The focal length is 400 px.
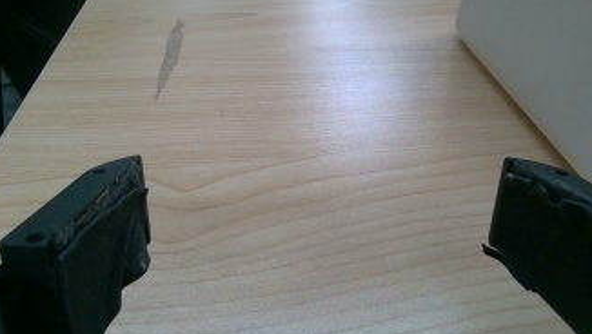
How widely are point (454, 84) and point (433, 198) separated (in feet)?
0.297

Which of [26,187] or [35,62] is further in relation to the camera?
[35,62]

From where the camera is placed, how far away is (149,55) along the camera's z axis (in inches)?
9.43

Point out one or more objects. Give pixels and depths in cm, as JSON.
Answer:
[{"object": "bin wall", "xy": [569, 51], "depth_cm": 16.5}]

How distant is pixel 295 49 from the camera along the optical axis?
24.7 centimetres

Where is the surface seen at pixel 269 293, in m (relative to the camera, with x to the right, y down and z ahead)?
(-0.009, 0.042, 0.130)

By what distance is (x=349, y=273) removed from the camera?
0.446ft

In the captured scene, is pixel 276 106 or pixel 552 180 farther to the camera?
pixel 276 106

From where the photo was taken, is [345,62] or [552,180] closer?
[552,180]

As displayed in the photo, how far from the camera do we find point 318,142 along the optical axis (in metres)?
0.185

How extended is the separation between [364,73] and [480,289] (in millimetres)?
136

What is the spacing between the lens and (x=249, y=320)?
0.123 metres

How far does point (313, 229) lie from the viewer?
0.489ft

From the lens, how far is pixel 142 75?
0.735ft

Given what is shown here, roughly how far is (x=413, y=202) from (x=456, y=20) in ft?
0.511

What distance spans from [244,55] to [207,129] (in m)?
0.073

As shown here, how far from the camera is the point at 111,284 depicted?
0.251ft

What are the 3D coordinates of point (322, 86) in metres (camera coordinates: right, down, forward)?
(0.014, -0.044, 0.218)
